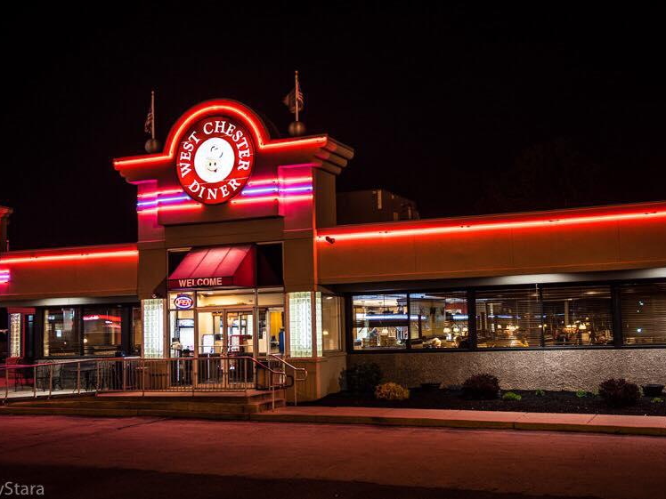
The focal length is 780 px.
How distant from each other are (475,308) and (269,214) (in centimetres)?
662

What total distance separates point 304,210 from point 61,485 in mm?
12586

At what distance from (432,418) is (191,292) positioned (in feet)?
30.2

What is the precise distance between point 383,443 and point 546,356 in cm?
817

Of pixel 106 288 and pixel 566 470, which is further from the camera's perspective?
pixel 106 288

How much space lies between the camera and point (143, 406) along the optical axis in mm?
21022

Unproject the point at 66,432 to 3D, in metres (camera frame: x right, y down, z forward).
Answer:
(-5.97, 4.11, 17.66)

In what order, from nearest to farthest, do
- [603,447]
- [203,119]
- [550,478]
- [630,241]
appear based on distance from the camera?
[550,478] < [603,447] < [630,241] < [203,119]

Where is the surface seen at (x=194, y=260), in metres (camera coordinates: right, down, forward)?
(-4.18, 0.32, 23.69)

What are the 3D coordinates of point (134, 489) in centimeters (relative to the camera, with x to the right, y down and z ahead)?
(-284, 345, 1129)

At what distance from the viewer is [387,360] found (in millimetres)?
23136

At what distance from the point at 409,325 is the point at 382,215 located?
444cm

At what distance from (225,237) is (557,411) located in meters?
11.1

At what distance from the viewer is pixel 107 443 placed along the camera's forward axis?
15881mm

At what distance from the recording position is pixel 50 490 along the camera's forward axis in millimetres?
11350

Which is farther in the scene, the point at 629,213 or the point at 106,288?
the point at 106,288

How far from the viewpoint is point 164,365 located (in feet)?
77.4

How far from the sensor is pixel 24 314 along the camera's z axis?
3176 centimetres

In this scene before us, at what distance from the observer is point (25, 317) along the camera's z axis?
3177 centimetres

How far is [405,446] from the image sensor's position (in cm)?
1462

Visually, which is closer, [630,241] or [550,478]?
[550,478]

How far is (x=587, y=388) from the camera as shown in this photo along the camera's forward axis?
68.9 feet

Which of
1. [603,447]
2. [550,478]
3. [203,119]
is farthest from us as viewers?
[203,119]
